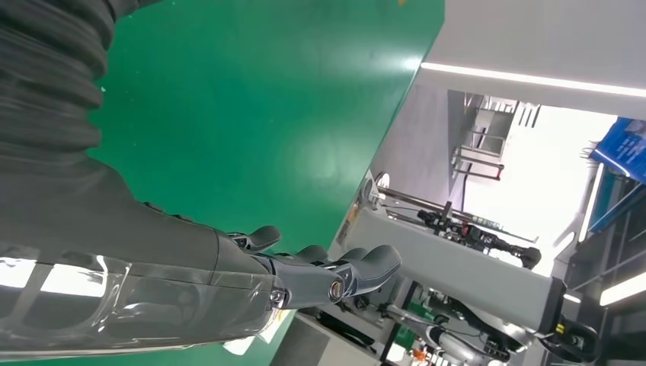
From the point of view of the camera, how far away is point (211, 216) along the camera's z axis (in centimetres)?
45.7

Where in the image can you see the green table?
(252,114)

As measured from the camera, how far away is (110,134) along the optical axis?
306 millimetres
